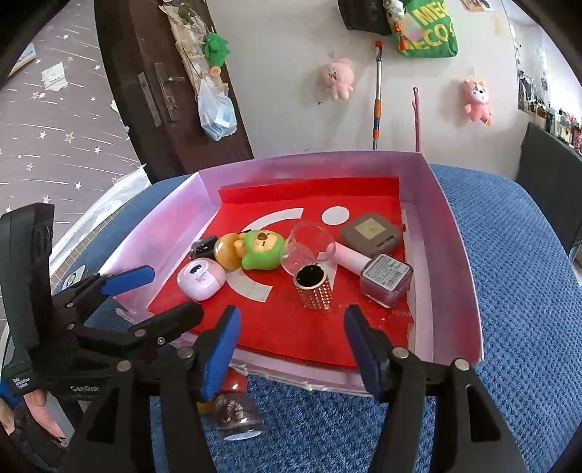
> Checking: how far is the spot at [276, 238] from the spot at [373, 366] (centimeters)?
about 15.6cm
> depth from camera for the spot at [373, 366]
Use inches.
about 2.8in
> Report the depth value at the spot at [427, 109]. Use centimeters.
about 83.5cm
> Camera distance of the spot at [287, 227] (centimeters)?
about 26.5cm
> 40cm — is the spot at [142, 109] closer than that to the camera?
no
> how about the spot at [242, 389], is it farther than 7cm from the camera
yes
